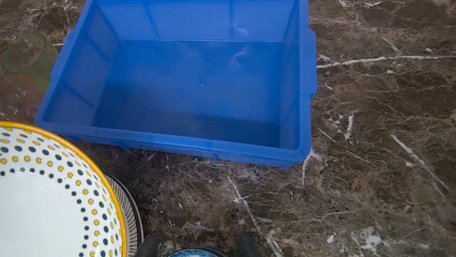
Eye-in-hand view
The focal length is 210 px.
Operator: Of the two sideways gaps around the dotted plate at 13,243, is the gap to the left border the larger one?
(a) no
(b) yes
Robot: a
Operator: From the camera's perspective, if the gripper moves sideways to knock the marble at 373,227 aside, is the gripper side farthest from the marble at 373,227 its right or left?
(a) left
(b) right
Robot: a
Operator: To centre the dotted plate at 13,243, which direction would be productive to pan, right or left?
(a) right
(b) left
Robot: b
